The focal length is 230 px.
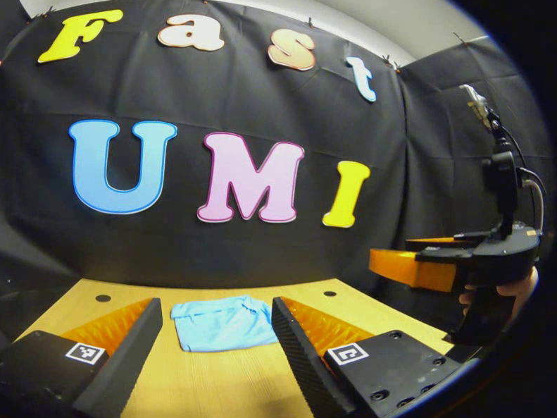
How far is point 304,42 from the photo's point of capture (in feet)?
2.48

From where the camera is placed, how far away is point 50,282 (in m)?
0.44

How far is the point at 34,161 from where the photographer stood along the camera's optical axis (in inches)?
14.48

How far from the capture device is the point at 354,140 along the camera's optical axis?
2.990 feet

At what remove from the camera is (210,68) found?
602 millimetres

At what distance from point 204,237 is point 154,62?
68.9 centimetres

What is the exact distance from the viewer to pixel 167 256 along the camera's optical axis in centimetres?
66.2

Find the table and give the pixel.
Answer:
[204,392]

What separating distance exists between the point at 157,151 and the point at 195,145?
116 millimetres

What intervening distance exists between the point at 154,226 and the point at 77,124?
44.4 cm

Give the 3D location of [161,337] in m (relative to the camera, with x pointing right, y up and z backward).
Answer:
(-0.265, -0.375, -0.431)

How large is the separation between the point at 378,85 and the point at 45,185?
60.07 inches

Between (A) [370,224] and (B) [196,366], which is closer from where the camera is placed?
(B) [196,366]

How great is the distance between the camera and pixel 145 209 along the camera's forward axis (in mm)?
578

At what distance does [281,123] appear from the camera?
0.74m

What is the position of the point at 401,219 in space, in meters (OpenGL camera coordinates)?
(0.658, -0.068, -1.077)

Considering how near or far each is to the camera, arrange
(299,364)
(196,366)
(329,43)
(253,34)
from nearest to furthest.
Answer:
(299,364) < (196,366) < (253,34) < (329,43)

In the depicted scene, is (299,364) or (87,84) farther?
(87,84)
